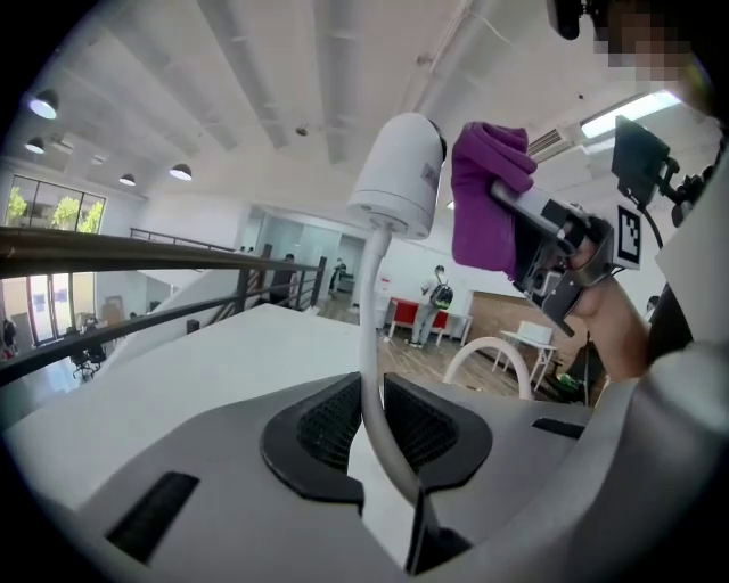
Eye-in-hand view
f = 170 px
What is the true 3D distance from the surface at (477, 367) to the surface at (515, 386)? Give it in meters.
0.76 meters.
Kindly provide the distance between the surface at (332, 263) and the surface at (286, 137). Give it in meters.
3.87 meters.
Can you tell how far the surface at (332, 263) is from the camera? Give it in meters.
5.69 meters.
